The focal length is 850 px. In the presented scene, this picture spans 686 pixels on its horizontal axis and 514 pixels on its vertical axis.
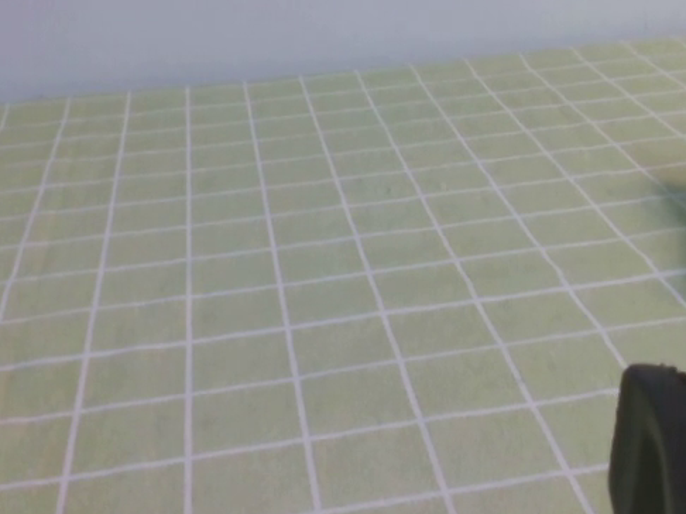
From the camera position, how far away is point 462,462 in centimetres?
36.0

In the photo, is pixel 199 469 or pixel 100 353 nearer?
pixel 199 469

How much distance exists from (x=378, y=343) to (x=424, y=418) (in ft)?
0.190

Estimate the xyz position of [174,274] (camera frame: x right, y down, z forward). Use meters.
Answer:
(-0.098, 0.010, 0.496)

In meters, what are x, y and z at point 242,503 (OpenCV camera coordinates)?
(-0.041, 0.100, 0.349)

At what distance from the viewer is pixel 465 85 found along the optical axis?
727mm

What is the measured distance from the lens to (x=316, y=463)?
1.194ft

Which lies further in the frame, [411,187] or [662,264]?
[411,187]

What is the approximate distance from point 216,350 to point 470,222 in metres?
0.185

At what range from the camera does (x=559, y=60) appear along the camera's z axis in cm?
76.5

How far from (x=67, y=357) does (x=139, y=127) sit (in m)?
0.295

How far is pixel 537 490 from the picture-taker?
345mm

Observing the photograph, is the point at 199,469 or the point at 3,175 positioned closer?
the point at 199,469

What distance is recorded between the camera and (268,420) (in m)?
0.388

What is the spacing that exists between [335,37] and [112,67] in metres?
0.196

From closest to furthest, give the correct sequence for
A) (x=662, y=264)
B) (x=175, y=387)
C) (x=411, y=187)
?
(x=175, y=387) → (x=662, y=264) → (x=411, y=187)

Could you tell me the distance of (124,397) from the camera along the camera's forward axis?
0.408m

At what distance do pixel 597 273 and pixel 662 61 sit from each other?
1.174 ft

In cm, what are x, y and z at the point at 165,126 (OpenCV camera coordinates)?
(-14.2, -10.5, 68.6)

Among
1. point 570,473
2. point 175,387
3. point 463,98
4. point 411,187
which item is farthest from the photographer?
point 463,98

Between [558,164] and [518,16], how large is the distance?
0.793 ft

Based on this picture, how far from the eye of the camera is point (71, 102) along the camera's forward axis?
0.744m

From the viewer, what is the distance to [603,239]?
500 millimetres
